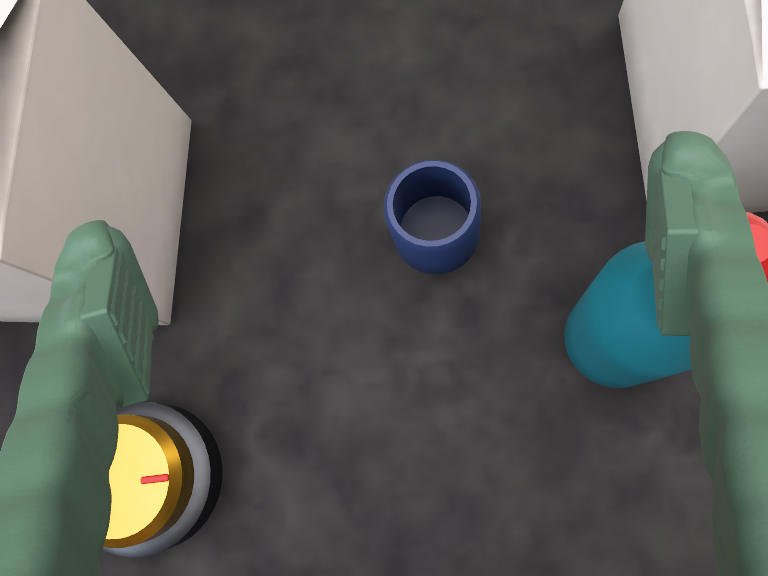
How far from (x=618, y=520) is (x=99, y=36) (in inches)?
18.78

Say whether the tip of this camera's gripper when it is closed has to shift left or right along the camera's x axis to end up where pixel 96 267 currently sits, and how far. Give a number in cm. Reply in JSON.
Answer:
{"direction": "left", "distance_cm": 6.6}

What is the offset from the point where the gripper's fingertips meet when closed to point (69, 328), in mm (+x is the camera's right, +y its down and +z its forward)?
(-64, 22, -35)

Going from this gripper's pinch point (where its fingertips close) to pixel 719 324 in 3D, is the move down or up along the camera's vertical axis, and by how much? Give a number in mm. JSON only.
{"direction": "down", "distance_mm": 19}

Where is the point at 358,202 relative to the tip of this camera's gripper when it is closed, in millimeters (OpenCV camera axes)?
(-21, -55, 388)

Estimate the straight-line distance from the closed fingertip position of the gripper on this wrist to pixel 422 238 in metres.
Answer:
0.371

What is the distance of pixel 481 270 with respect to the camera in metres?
0.541

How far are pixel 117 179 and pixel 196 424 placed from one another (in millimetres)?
187

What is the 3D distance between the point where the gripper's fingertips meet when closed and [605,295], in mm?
245

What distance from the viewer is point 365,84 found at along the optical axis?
586 mm

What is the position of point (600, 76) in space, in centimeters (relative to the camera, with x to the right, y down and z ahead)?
(17.4, -17.0, 56.2)

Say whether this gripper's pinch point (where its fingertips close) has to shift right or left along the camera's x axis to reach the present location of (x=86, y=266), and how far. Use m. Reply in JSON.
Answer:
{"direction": "left", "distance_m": 0.068}

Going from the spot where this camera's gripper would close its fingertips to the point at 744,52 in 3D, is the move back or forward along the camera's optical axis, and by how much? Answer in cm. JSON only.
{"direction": "forward", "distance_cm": 16.8}

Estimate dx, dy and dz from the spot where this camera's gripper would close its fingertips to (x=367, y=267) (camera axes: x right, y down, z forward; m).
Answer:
(-0.014, -0.003, 0.376)

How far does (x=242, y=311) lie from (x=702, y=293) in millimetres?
469

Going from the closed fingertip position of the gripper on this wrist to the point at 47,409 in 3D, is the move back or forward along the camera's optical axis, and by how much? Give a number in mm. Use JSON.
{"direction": "back", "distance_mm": 55}

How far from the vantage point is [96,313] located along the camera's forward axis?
0.467ft

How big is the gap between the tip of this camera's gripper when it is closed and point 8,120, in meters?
0.289

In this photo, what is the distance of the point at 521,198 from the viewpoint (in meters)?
0.549

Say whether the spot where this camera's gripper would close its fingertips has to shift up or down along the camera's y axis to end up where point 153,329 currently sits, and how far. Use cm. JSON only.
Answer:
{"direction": "down", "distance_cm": 2.4}
